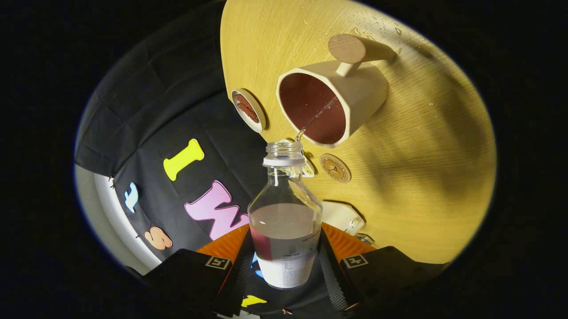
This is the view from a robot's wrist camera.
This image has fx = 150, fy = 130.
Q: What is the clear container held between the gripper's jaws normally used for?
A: It is a bottle, normally used for holding liquids.
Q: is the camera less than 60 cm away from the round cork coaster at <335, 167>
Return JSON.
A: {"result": true}
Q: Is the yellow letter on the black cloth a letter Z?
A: No, the yellow letter is an I.
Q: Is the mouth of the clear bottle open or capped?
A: The mouth of the bottle is open, with no cap on it.
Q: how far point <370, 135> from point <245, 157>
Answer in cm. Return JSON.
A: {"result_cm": 61.7}
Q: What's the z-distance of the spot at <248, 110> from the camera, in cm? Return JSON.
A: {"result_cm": 51.0}
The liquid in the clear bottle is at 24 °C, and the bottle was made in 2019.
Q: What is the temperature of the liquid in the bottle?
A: 24 °C
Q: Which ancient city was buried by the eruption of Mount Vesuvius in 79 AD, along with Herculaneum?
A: Pompeii
